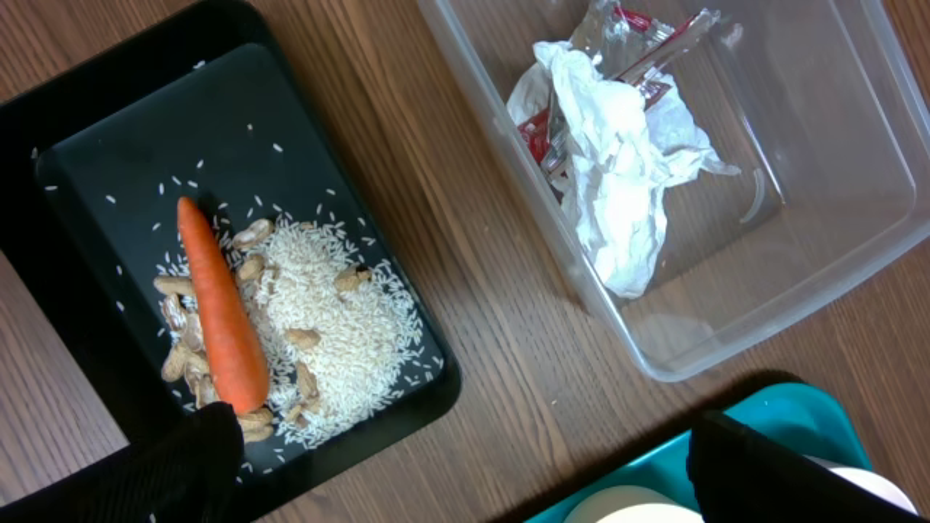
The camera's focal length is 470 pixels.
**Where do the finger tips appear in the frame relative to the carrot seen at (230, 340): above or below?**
below

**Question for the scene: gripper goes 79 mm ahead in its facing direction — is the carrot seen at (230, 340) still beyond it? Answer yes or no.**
yes

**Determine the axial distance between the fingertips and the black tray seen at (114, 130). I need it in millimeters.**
225 mm

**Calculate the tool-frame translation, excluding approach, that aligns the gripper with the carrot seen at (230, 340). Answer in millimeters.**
left 140 mm, then down 92 mm

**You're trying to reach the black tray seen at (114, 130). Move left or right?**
left

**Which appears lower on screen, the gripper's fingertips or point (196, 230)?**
the gripper's fingertips

